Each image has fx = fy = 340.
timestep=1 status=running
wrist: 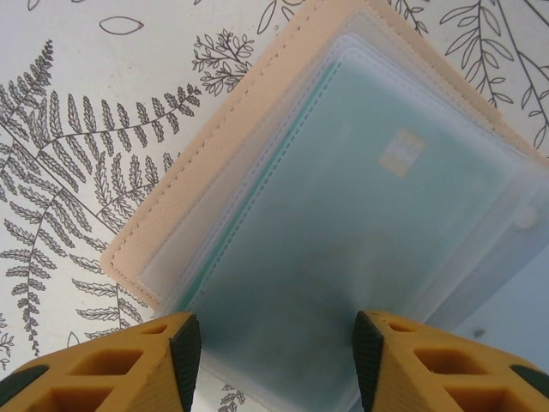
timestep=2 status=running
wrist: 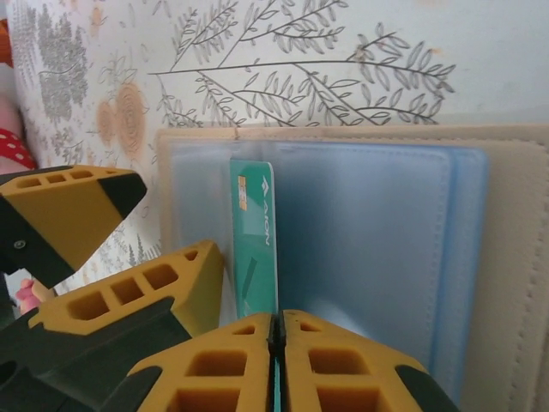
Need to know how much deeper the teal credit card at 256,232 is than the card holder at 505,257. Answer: Depth difference is 0.029 meters.
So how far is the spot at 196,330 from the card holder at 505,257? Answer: Just about 0.093 meters.
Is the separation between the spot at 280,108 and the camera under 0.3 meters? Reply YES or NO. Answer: YES
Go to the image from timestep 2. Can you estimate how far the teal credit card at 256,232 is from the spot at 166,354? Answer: Looks like 0.045 meters.
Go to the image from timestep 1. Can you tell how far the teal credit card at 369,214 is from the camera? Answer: 0.092 meters, roughly.
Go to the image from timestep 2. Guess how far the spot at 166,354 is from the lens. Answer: Its depth is about 0.068 meters.
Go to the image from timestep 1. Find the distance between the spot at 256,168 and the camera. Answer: Estimated at 0.097 meters.
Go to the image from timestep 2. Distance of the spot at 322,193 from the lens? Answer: The spot at 322,193 sits about 0.104 meters away.
